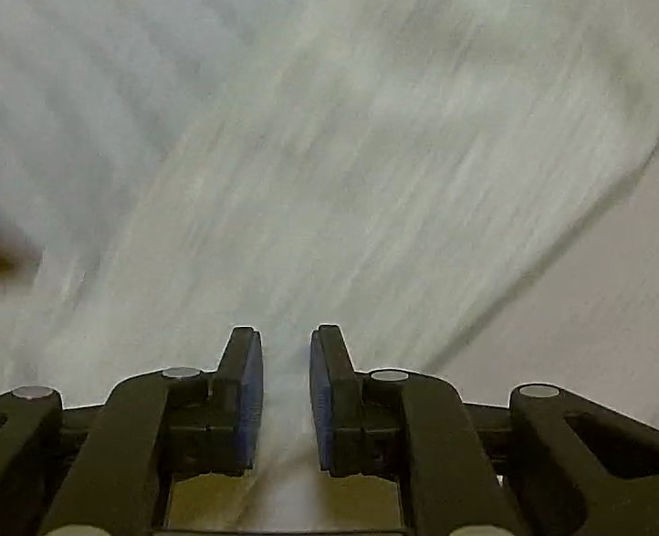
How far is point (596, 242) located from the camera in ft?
0.462

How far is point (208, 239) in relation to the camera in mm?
151

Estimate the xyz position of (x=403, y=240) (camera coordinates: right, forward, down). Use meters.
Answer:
(0.016, 0.146, -0.006)

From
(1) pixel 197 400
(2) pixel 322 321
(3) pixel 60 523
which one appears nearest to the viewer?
(3) pixel 60 523

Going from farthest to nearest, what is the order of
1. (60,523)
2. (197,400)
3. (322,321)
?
(322,321), (197,400), (60,523)

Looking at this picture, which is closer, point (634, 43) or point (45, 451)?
point (45, 451)

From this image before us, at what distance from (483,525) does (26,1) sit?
0.190m

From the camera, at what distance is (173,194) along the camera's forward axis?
6.10 inches

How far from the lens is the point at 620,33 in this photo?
15.5cm

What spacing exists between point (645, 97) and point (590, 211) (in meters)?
0.035

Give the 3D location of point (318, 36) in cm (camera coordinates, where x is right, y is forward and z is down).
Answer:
(-0.3, 16.4, -5.8)

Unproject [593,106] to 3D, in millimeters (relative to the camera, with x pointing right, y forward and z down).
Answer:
(63, 150, -37)

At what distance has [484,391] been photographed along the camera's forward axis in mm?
135

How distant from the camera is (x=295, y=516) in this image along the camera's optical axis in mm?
135

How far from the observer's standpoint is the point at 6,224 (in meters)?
0.158

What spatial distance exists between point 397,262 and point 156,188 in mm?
59

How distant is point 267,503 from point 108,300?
0.057 m

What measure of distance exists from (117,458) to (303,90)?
10.8cm

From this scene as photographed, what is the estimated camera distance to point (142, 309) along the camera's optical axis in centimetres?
14.8

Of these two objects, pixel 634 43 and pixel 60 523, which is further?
pixel 634 43

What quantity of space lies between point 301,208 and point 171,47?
5.9cm

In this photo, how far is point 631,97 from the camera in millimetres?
149
